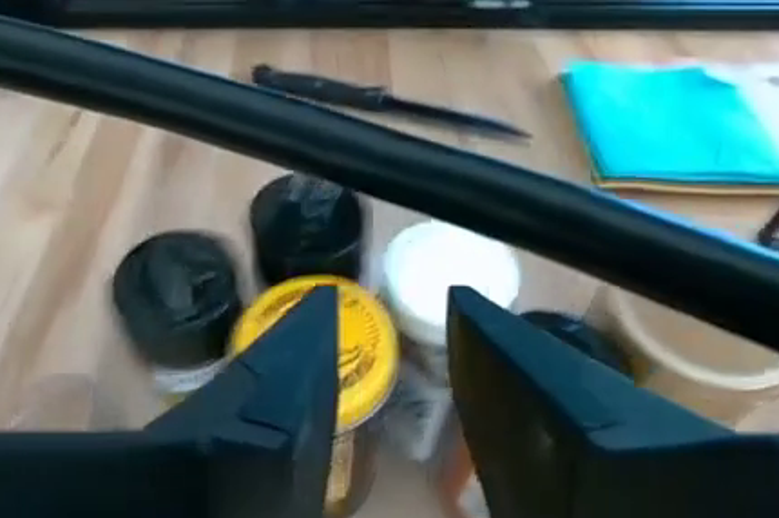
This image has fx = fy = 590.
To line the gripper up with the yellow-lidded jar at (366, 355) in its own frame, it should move 3 mm to the left and 45 mm down.
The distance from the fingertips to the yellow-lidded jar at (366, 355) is 68 mm.
